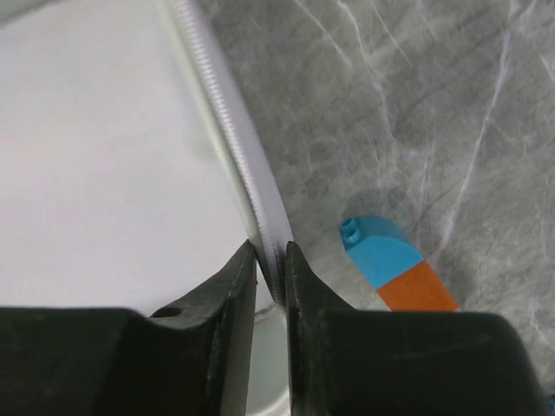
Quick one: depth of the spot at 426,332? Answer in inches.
The depth is 1.3 inches.
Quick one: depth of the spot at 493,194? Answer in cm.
That's 20.1 centimetres.
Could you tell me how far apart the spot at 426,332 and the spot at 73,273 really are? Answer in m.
roughly 0.245 metres
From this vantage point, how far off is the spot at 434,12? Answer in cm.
17.2 centimetres.
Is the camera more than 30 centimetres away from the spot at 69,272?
no
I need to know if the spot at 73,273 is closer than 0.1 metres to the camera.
no
